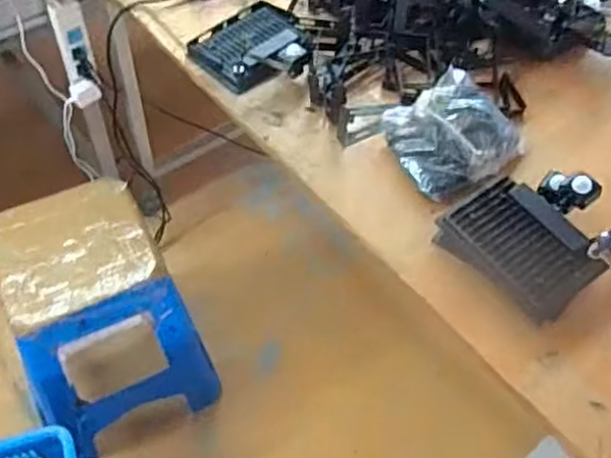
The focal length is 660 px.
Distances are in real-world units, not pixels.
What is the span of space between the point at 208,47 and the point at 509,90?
507mm

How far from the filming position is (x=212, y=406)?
1.622 meters

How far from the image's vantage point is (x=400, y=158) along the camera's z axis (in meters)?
0.988

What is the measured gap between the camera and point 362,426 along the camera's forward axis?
1640 millimetres

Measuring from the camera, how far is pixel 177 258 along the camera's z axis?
1.848 metres

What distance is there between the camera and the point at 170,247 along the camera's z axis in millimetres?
1846

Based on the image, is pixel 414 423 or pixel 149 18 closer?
pixel 149 18

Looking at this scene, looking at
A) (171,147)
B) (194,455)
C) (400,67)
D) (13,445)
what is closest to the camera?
(400,67)

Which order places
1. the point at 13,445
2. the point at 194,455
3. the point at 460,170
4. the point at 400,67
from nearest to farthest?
1. the point at 460,170
2. the point at 400,67
3. the point at 13,445
4. the point at 194,455

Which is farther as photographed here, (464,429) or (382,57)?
(464,429)

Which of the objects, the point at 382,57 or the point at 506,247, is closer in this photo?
the point at 506,247

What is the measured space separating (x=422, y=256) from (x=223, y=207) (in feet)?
3.516

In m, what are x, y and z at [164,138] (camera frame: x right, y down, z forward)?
(-0.390, -0.252, 1.835)

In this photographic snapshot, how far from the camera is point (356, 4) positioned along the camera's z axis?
1142mm

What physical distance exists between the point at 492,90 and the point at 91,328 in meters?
0.806

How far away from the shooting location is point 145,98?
176.5cm

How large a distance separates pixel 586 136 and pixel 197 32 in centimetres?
67.8

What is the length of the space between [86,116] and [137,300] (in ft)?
2.050

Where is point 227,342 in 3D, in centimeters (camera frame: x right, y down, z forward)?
(-20.9, 30.5, 181.1)

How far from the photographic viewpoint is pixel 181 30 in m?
1.163

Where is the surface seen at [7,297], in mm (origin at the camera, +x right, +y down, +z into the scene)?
(-516, 118, 1161)

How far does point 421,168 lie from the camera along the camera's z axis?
37.75 inches

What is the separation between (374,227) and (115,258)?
55.0cm
